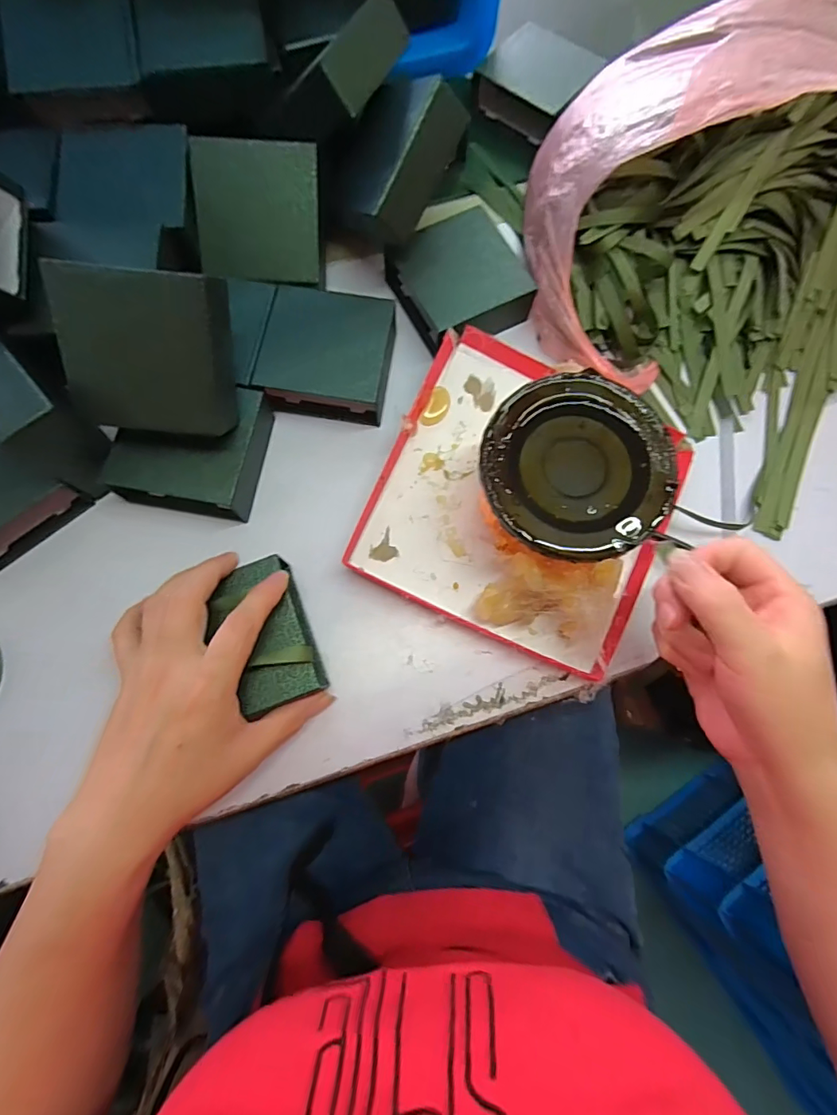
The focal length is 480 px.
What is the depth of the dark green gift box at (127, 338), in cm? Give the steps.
Endpoints: (58, 348), (232, 348)
Actual span ≈ 10.8 cm
Span in pixels = 232 - 58 = 174 px
Distance = focal length · actual span / span in pixels = 480 · 10.8 / 174 = 29.8 cm
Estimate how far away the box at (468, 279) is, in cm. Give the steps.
Endpoints: (402, 308), (521, 254)
Actual span ≈ 10.7 cm
Span in pixels = √((521 - 402)² + (308 - 254)²) = 131 px
Distance = focal length · actual span / span in pixels = 480 · 10.7 / 131 = 39.2 cm
